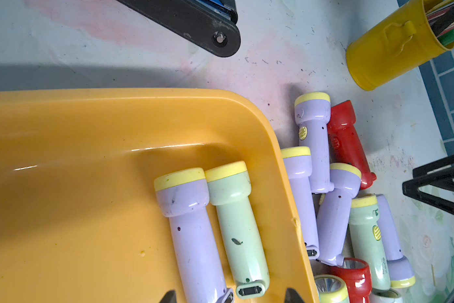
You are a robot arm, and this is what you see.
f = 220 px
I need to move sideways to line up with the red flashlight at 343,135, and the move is 0.160 m to the right.
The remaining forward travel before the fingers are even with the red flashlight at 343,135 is 0.235 m.
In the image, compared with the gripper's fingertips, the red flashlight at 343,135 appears higher.
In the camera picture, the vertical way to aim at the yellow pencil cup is up.
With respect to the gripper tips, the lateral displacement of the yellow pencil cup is 0.250 m to the right.
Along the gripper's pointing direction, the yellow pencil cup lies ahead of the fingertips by 0.304 m.
